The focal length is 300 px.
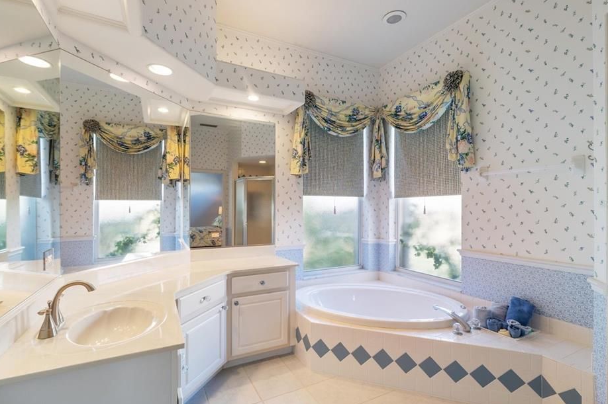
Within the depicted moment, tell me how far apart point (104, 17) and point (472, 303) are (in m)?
3.18

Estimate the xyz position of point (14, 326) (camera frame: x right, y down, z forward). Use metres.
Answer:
(-1.05, 0.45, 1.05)

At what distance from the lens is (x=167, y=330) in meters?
1.17

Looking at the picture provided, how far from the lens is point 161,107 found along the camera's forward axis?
2.17m

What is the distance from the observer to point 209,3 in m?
2.06

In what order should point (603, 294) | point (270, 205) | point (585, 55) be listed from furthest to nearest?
point (270, 205) > point (585, 55) > point (603, 294)

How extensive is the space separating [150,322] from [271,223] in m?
1.68

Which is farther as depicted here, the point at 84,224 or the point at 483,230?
the point at 483,230

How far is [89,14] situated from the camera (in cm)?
141

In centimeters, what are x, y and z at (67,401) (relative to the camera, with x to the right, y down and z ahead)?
(-76, 64, 94)

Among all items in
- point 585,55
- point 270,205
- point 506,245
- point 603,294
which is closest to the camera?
point 603,294

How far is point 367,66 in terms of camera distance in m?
3.47

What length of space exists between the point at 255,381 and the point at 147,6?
8.13 ft

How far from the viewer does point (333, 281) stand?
10.8 ft

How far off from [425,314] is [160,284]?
2244 mm

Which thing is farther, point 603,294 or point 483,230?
point 483,230

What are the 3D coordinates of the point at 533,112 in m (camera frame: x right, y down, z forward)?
(1.65, -0.64, 2.15)

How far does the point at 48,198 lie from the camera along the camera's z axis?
134 centimetres

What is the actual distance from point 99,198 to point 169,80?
94 centimetres

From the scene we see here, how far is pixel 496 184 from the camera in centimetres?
238

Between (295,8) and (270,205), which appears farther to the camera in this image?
(270,205)

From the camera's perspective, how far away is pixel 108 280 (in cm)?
180

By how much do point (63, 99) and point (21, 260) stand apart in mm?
932
